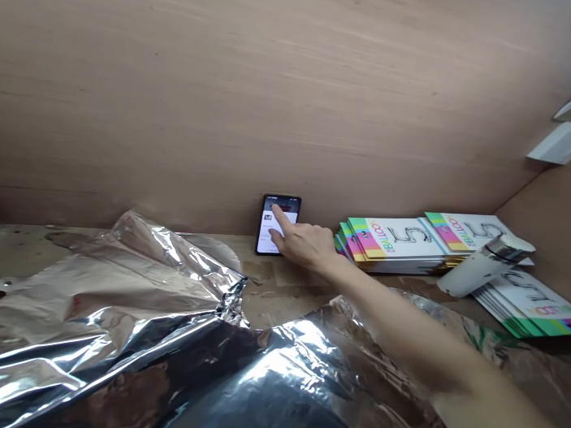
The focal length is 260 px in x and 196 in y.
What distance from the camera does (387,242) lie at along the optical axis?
51.2 cm

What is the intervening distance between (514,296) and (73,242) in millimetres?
841

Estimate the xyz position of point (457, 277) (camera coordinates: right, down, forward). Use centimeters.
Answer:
(36.3, 17.7, 51.4)

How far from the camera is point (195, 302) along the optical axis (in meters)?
0.377

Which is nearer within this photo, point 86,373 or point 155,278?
point 86,373

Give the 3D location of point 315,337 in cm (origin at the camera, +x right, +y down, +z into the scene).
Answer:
(4.7, 25.1, 37.0)

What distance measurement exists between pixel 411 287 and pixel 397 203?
10.07 inches

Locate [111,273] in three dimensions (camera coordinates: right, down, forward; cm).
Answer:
(-28.0, 12.7, 40.9)

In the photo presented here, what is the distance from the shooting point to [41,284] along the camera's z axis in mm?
362

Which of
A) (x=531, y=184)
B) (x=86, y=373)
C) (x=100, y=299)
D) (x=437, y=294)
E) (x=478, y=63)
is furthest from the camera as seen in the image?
(x=531, y=184)

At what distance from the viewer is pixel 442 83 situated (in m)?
0.406

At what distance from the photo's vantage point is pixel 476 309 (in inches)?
19.48

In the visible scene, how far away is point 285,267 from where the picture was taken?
51.1cm

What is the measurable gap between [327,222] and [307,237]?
16.8cm

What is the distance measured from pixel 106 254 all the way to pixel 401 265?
56.8 centimetres

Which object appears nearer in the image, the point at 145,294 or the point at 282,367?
the point at 282,367

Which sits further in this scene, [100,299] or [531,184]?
[531,184]

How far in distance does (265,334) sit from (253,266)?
17.3cm

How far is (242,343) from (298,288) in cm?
16.4

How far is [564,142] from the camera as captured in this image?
483mm

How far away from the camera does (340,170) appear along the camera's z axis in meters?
0.498

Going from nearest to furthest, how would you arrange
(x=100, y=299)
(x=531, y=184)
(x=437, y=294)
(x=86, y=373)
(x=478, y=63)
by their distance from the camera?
(x=86, y=373) < (x=100, y=299) < (x=478, y=63) < (x=437, y=294) < (x=531, y=184)

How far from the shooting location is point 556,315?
43.4cm
